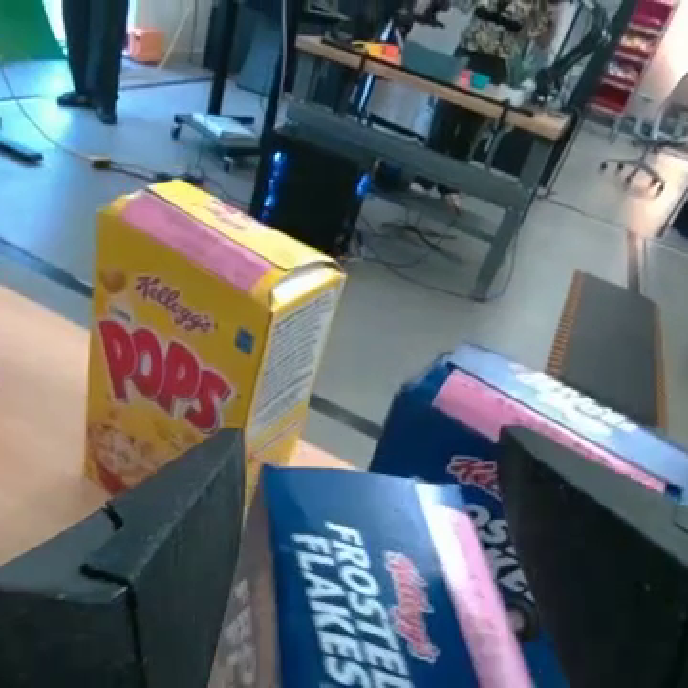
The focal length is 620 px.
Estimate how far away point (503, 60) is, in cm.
255.4
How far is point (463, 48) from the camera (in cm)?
261.5
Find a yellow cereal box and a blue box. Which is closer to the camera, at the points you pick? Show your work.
Yellow cereal box: at (215, 289), depth ≈ 18.2 cm
Blue box: at (476, 394), depth ≈ 15.1 cm
Compare the depths: 15.1 < 18.2
Closer to the camera: blue box
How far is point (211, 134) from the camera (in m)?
3.432
